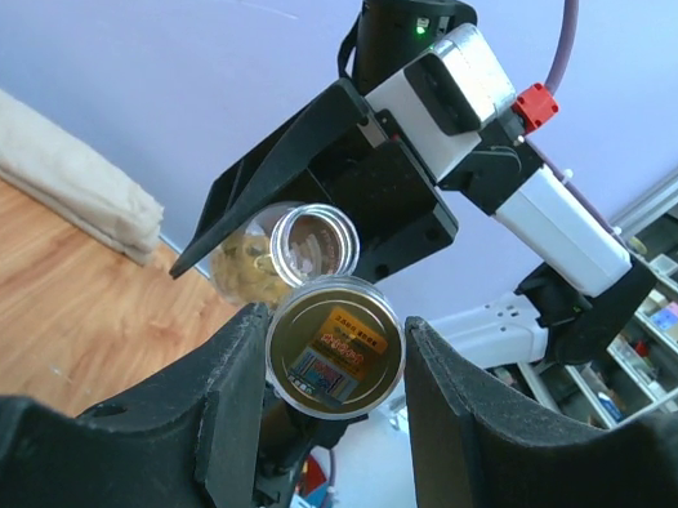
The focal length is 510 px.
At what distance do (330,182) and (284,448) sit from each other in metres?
0.33

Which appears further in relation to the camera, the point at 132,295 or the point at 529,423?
the point at 132,295

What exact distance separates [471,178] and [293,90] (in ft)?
1.42

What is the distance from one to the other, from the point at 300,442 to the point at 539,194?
1.068 feet

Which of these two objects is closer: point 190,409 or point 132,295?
point 190,409

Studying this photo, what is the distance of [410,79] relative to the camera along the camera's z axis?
24.6 centimetres

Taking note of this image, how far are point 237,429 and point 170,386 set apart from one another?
2.4 centimetres

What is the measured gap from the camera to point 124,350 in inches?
19.41

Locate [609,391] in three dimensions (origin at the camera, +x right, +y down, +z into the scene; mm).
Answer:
(2068, 1051, 3811)

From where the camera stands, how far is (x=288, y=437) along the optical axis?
1.651 feet

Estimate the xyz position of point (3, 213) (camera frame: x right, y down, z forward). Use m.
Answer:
(-0.333, -0.040, 0.494)

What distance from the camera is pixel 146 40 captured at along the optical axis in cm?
68.1

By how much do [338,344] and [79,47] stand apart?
2.352 ft

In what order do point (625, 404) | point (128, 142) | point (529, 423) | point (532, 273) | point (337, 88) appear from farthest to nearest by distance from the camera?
1. point (625, 404)
2. point (128, 142)
3. point (532, 273)
4. point (337, 88)
5. point (529, 423)

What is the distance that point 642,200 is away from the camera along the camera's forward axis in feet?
2.51

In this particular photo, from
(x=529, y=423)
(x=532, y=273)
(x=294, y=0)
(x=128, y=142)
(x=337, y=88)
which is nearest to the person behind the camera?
(x=529, y=423)

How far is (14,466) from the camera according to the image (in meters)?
0.04

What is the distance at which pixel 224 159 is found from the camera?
0.75m

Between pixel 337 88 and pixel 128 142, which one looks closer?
pixel 337 88

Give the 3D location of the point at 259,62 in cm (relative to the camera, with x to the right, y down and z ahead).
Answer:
(-11.0, -26.4, 69.6)

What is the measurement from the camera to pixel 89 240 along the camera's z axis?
569mm

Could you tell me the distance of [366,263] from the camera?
0.26m

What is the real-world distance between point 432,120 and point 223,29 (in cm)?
52.3
